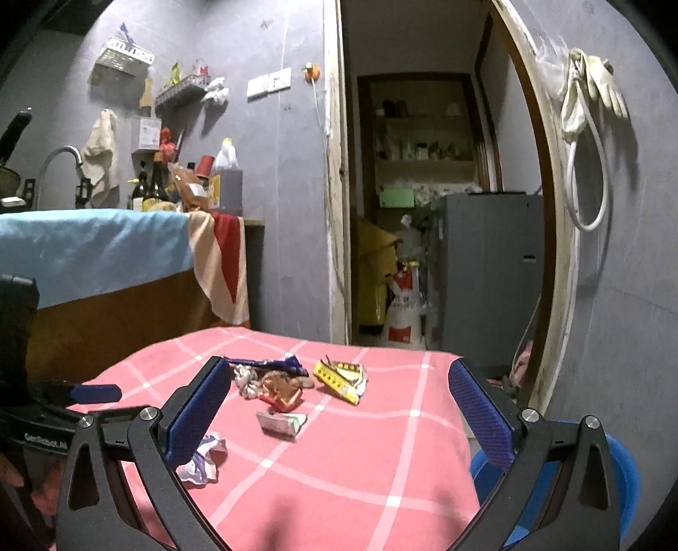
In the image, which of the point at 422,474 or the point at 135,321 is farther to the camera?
the point at 135,321

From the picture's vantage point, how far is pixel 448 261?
97.6 centimetres

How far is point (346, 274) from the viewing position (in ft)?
2.509

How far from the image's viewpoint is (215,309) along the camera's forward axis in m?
0.571

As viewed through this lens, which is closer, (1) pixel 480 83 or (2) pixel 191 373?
(2) pixel 191 373

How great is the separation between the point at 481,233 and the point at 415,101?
1479 mm

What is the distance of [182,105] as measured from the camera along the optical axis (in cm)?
79.1

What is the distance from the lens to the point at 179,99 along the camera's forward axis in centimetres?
74.1

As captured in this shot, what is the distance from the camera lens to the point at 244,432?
0.215m

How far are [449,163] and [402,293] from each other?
1.080m

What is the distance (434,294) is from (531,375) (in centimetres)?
65.3

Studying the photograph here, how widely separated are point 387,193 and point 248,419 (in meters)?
1.753

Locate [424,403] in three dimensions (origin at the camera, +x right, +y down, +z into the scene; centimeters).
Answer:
(9.1, 12.5, 23.9)

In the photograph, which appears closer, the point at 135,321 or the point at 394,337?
the point at 135,321

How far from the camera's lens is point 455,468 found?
154 mm

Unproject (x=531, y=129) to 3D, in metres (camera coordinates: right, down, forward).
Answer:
(0.953, -0.745, 0.835)

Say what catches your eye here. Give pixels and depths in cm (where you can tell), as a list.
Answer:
- grey cabinet (483, 271): 94.8 cm
- worktop (382, 458): 17.6 cm
- tap (69, 149)
- open doorway (424, 212): 150.2 cm
- counter (106, 305)

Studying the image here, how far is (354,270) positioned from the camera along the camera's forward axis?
2.787ft
